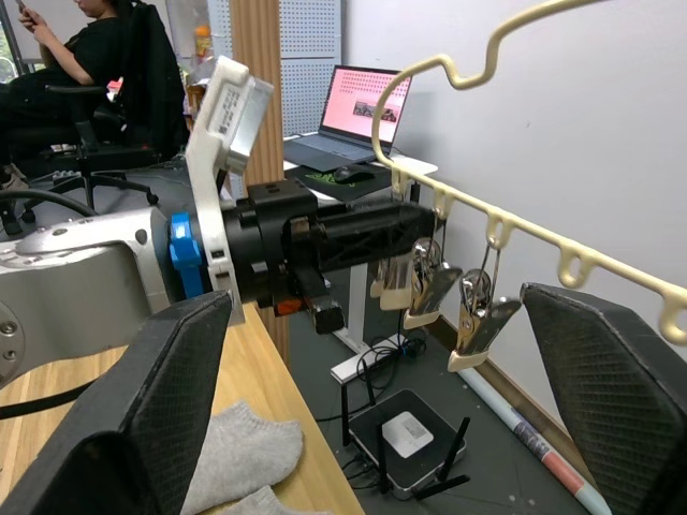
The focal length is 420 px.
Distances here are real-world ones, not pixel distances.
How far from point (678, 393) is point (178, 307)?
0.088 metres

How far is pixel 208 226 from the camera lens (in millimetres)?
172

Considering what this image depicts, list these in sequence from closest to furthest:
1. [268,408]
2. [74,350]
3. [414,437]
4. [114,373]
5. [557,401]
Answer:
[114,373] < [557,401] < [74,350] < [268,408] < [414,437]

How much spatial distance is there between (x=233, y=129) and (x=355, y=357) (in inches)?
43.98

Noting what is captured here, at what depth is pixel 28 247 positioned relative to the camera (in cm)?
15.9

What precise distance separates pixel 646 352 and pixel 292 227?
0.137 metres

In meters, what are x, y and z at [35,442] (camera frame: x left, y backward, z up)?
(0.246, -0.331, -0.151)

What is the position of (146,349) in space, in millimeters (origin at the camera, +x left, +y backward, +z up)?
(33, -71, -16)

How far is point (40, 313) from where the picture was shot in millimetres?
156

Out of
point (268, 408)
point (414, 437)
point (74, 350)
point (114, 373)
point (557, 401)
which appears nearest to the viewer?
point (114, 373)

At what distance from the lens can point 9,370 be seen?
158 millimetres

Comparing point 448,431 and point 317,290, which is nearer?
point 317,290

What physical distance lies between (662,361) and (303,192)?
14.6 centimetres

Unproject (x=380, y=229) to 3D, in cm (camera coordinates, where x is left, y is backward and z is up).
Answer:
(-1.7, -19.3, 1.2)

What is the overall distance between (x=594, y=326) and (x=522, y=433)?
1128 mm

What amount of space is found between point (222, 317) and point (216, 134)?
100 mm

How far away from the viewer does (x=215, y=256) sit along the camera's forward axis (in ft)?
0.567

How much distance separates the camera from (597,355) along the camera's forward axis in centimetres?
7.6

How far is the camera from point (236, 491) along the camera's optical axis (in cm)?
29.9

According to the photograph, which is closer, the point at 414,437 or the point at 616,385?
the point at 616,385

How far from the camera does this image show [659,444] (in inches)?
2.43

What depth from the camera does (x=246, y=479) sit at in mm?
308
